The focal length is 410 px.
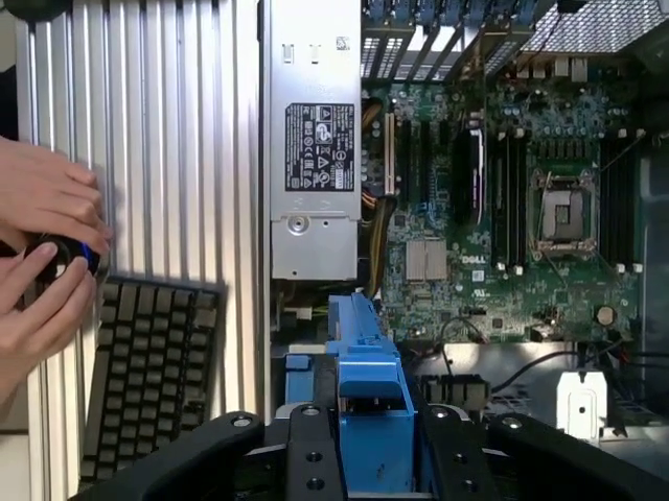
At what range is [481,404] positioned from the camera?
1.258 ft

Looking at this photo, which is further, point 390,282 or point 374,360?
point 390,282

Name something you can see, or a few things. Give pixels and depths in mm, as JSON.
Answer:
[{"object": "black keyboard", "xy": [152, 376], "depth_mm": 435}, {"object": "motherboard", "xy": [502, 209], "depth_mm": 437}, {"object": "blue carrier", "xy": [366, 386], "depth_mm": 117}]

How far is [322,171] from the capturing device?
11.87 inches

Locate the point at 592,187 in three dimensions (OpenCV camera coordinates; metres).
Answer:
(0.291, -0.077, 0.459)

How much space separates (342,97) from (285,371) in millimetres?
210

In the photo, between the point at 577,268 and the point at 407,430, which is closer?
the point at 407,430

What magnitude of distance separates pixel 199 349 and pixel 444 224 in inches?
11.79

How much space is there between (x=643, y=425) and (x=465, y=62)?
38.8 cm

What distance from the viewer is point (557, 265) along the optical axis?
46.1cm

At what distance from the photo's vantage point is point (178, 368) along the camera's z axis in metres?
0.434

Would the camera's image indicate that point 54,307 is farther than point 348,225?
Yes

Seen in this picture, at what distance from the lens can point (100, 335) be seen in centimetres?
43.4

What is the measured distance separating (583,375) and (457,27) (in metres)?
0.333

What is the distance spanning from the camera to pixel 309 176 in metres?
0.301

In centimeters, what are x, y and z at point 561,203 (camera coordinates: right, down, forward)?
(25.5, -5.9, 45.7)

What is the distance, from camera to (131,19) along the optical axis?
1.504 ft

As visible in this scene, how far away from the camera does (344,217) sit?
0.996 ft
